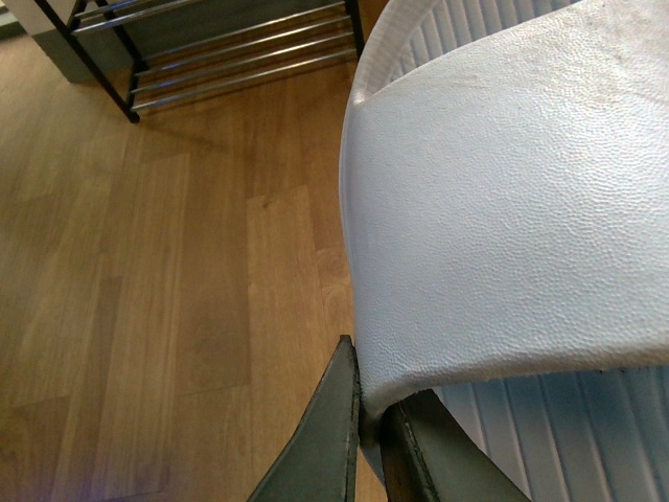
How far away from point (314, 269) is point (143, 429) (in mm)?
332

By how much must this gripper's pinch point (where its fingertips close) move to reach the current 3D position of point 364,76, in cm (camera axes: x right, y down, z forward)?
(0.1, -7.3, 1.7)

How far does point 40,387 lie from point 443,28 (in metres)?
0.766

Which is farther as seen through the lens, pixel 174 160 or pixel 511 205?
pixel 174 160

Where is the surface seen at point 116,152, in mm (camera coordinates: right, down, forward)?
(-474, -226, 899)

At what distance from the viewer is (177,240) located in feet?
2.425

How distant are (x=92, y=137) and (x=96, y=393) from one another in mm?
610

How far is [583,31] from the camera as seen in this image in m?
0.078

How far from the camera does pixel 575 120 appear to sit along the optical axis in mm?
69

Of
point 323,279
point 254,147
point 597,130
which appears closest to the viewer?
point 597,130

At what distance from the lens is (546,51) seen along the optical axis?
0.256 ft

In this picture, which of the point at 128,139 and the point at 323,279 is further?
the point at 128,139

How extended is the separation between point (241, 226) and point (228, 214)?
0.042 meters

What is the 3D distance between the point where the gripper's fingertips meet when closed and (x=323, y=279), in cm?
53.4

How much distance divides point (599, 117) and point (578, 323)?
0.115ft

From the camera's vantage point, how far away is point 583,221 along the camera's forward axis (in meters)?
0.062

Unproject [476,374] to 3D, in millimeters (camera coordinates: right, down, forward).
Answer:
(22, 18, 64)

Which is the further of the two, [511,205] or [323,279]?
[323,279]

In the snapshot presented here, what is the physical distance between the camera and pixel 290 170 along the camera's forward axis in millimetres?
764

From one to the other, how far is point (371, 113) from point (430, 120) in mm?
20

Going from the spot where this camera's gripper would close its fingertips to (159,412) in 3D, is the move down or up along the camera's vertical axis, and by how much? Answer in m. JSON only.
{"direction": "down", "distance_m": 0.200}

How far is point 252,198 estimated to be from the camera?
2.458 ft

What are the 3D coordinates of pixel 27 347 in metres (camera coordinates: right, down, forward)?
(-0.510, 0.152, 0.685)

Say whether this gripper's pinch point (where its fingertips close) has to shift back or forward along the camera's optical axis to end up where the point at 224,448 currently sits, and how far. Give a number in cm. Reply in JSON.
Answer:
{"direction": "forward", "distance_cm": 44.5}

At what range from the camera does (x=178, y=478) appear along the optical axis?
53.7 cm

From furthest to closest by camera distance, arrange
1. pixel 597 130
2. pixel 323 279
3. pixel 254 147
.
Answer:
1. pixel 254 147
2. pixel 323 279
3. pixel 597 130

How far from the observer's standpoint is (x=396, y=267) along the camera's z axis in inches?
3.01
